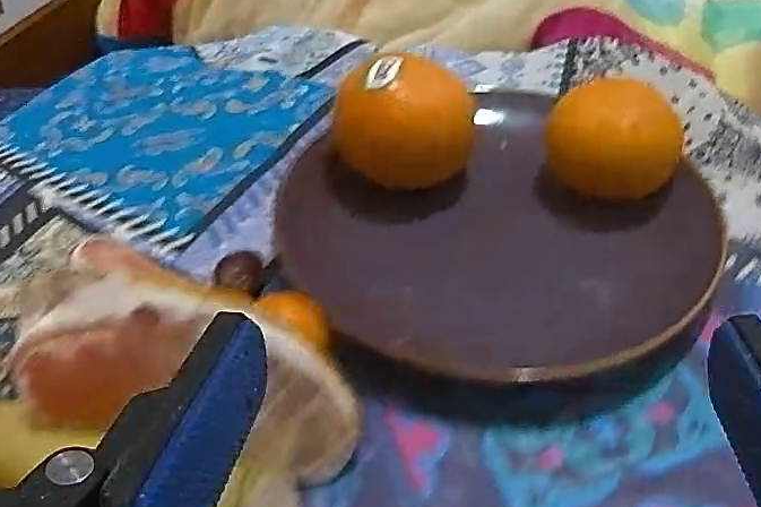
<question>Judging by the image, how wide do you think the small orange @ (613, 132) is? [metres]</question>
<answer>0.062 metres</answer>
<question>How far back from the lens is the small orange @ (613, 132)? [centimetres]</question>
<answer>30.4 centimetres</answer>
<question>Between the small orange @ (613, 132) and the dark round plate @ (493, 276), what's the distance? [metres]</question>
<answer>0.082 metres</answer>
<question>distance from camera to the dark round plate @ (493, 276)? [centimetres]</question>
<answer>28.3 centimetres</answer>
